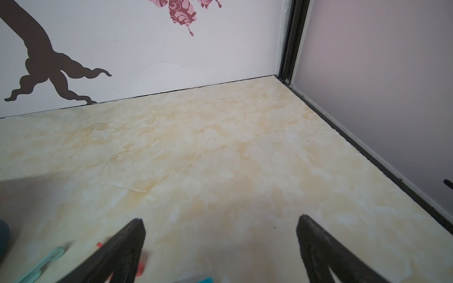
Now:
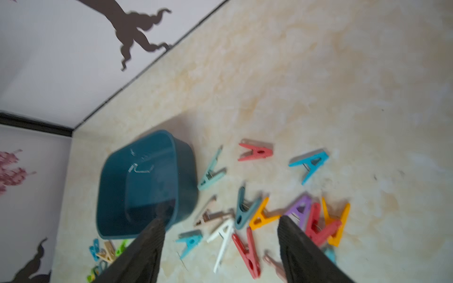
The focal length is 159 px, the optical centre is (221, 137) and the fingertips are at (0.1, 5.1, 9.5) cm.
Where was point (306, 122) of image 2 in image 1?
[201, 227]
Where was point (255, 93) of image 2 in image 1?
[156, 175]
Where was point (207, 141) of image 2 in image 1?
[52, 230]
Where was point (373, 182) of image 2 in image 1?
out of view
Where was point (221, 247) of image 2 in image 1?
out of view
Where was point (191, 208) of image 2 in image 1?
out of view
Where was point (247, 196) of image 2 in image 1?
out of view
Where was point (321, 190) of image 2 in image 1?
out of view
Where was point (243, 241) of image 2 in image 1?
out of view
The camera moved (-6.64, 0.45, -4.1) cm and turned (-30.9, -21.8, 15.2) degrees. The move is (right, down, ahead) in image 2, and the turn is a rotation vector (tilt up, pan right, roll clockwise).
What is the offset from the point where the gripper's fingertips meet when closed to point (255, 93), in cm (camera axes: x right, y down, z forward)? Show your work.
In image 1: (156, 175)
Lens distortion: small
With the camera's turn undone = (156, 175) rotated by (30.9, 21.8, -15.2) degrees = (220, 94)
Disparity in x = 220 - 255 = -35 px
Pixels from centre = 220 - 221 = -1 px
Depth = (focal length * move right - pixels from centre * move ahead) / disparity = (159 * (-6.64) - (-1) * (-4.1)) / (-35) = (-1055.76 - 4.1) / (-35) = -1059.86 / (-35) = 30.3 cm
Right of the camera ~ 6.5 cm
Down from the camera ~ -7.9 cm
From the fingertips = (right, down, depth) - fingertips = (6.5, -7.9, 30.3) - (0.1, 5.1, 9.5) = (6.4, -13.0, 20.8) cm
Is that point where the fingertips would close? no
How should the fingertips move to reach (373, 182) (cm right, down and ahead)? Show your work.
In image 1: out of view, so can't triangulate
Depth by eye ~ 18.8 cm
Right of the camera ~ 18.0 cm
Down from the camera ~ 5.0 cm
From the fingertips = (right, down, depth) - fingertips = (18.0, 5.0, 18.8) - (0.1, 5.1, 9.5) = (17.9, -0.1, 9.3) cm
Is that point where the fingertips would close? no
